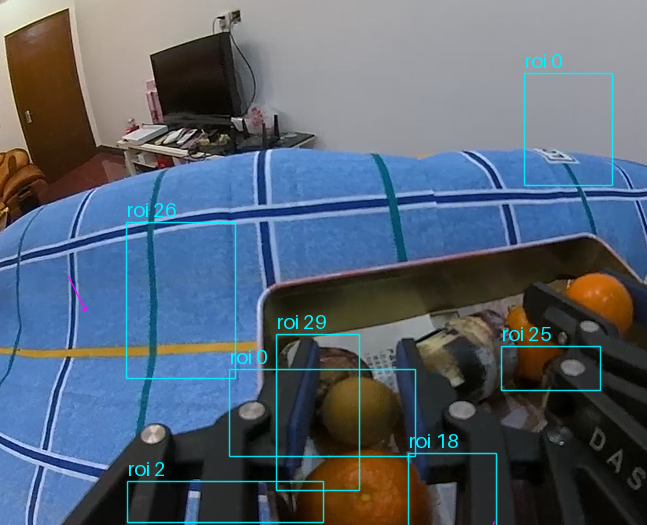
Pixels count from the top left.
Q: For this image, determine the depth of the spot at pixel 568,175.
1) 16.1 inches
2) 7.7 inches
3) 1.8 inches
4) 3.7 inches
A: 2)
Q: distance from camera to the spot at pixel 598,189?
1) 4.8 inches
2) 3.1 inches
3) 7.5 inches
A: 3)
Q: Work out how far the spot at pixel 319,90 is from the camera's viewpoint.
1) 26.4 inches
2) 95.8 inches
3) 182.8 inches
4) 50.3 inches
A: 4)
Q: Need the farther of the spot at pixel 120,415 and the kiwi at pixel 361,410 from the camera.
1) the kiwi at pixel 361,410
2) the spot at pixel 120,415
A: 2)
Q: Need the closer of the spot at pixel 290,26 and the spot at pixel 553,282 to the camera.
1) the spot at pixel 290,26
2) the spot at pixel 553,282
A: 2)
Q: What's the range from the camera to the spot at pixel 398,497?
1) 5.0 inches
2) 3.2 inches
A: 2)
